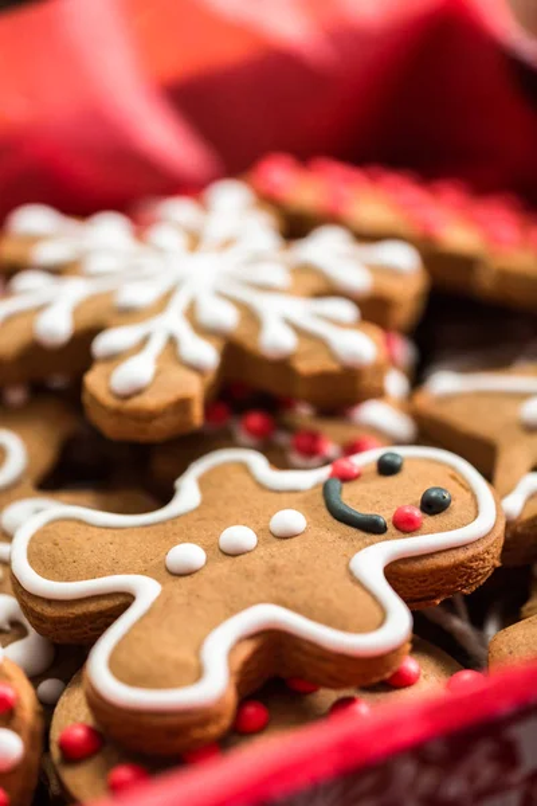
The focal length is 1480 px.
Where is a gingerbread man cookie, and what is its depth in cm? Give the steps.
Location: (254, 580)
Edges: (44, 633), (500, 516)
Span in the image = sqrt((500 - 44)^2 + (633 - 516)^2) = 471 px
Real span ≈ 9.4 cm
Distance = focal length * real span / span in the image = 1480 * 9.4 / 471 = 29.5 cm
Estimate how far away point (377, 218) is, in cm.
41.6
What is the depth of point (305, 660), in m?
0.284
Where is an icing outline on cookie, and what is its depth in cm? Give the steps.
Location: (250, 615)
Edges: (28, 591), (492, 527)
Span in the image = sqrt((492 - 28)^2 + (591 - 527)^2) = 468 px
Real span ≈ 9.1 cm
Distance = focal length * real span / span in the image = 1480 * 9.1 / 468 = 28.8 cm
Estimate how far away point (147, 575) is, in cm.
29.8
